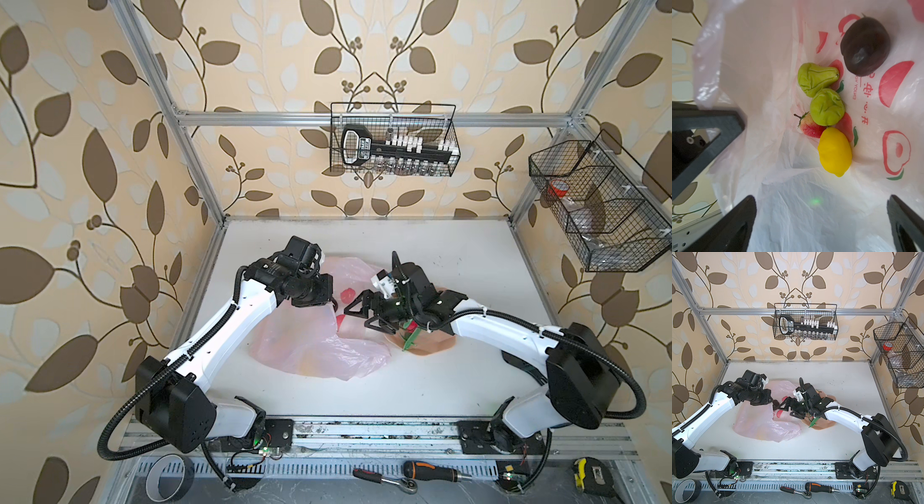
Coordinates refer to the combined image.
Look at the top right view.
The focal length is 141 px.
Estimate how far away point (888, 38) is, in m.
0.17
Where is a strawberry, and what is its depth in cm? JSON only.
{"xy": [809, 127], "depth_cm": 29.5}
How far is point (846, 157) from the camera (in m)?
0.26
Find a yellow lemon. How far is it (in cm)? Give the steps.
Location: (834, 151)
Edges: (825, 170), (843, 134)
Size in pixels = √((843 − 825)² + (170 − 134)²) = 40 px
True size ≈ 7.3 cm
Distance = focal length × true size ÷ size in pixels = 141 × 7.3 ÷ 40 = 25.7 cm
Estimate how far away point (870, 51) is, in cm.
17.1
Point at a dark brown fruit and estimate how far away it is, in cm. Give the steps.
Location: (865, 45)
Edges: (848, 28), (880, 65)
Size in pixels = √((880 − 848)² + (65 − 28)²) = 49 px
True size ≈ 6.0 cm
Distance = focal length × true size ÷ size in pixels = 141 × 6.0 ÷ 49 = 17.3 cm
